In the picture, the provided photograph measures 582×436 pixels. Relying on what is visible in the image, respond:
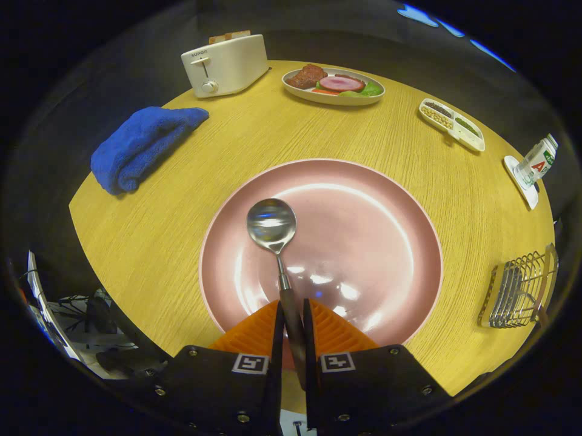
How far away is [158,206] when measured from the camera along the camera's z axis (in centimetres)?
21.4

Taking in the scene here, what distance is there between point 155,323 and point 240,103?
40.9 centimetres

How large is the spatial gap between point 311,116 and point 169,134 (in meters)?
0.21

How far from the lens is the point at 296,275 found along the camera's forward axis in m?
0.16

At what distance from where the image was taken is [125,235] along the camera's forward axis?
199 millimetres

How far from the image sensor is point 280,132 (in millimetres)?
253

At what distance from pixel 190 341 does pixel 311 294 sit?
0.447ft

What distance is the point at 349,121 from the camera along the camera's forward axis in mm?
263

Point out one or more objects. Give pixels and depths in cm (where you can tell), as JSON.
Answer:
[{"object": "spoon", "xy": [272, 225], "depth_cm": 17.1}, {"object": "wire cutlery holder", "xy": [518, 290]}, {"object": "pink plate", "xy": [387, 242], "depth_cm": 16.4}]

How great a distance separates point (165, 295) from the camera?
16.4 centimetres

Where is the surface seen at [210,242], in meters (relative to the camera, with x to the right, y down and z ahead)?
(-0.066, 0.023, 0.153)

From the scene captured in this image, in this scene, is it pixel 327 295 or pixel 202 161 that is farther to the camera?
pixel 202 161

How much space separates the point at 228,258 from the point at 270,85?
0.41 m

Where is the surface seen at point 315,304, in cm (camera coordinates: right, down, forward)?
(1.8, 7.1, 13.0)

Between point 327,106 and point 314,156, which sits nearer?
point 314,156

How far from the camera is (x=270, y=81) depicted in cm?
34.9

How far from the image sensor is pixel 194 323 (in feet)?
0.49

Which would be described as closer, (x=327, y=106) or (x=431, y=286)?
(x=431, y=286)
